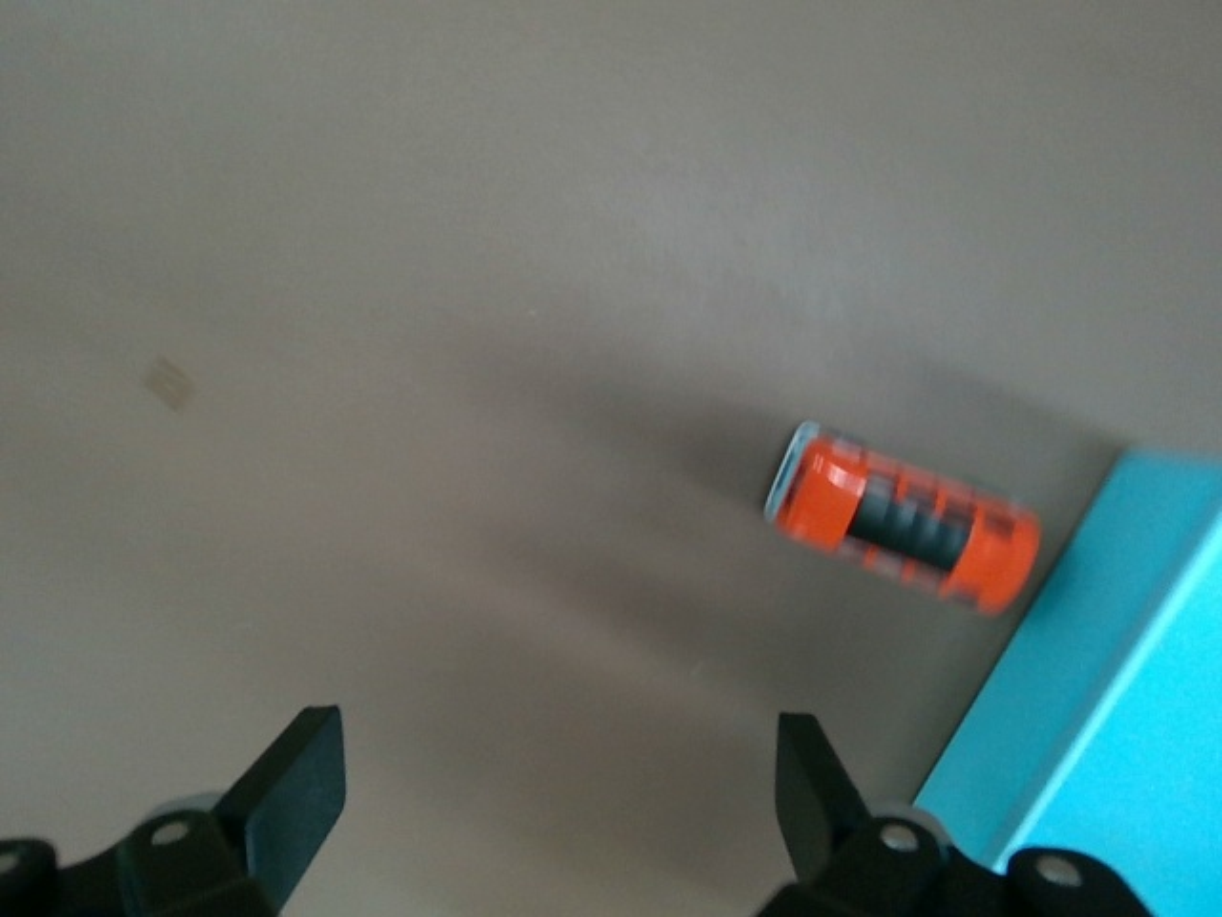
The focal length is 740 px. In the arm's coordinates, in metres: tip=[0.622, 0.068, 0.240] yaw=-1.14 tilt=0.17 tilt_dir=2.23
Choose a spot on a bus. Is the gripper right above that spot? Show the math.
Bus: pixel (902, 520)
Spot straight below the gripper: (663, 504)
Gap right in the image ≈ 0.111 m
Gap up in the image ≈ 0.006 m, after correcting for the viewing angle (in raw pixels, the point is below the landing spot)
Image right, in the arm's axes = (cos(yaw), sin(yaw)) = (cos(-1.14), sin(-1.14)) = (0.418, -0.909)
Image up, in the arm's axes = (-sin(yaw), cos(yaw)) = (0.909, 0.418)
Move = gap right × image right + gap up × image up = 0.111 × (0.418, -0.909) + 0.006 × (0.909, 0.418) = (0.052, -0.098) m
New position = tip + move = (0.622, 0.068) + (0.052, -0.098) = (0.674, -0.030) m
Distance to move = √(0.052² + (-0.098)²) = 0.111 m
Lined up (within 0.02 m)? 0.111 ≥ 0.02, so no
